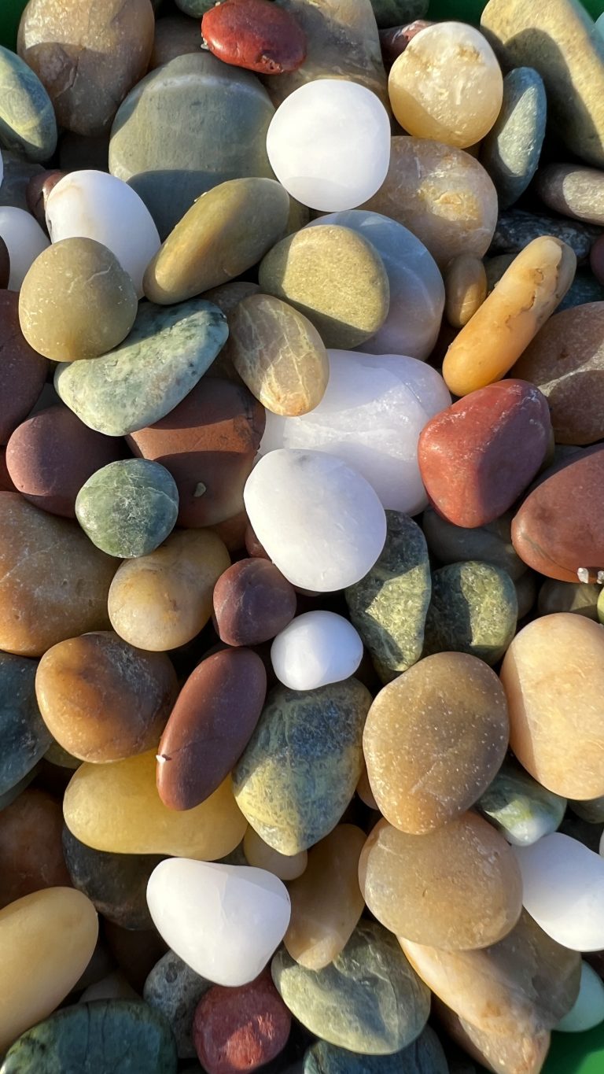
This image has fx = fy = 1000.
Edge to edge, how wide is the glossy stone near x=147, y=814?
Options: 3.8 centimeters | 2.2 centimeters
2.2 centimeters

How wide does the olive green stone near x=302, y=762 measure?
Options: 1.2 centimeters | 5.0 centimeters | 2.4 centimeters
2.4 centimeters

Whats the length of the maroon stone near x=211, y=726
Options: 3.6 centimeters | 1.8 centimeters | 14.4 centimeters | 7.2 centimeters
3.6 centimeters

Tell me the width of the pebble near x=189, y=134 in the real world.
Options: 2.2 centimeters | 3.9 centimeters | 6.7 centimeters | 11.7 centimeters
3.9 centimeters

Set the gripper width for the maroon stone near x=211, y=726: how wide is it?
1.6 centimeters

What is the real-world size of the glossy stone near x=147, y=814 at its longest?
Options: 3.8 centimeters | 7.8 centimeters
3.8 centimeters

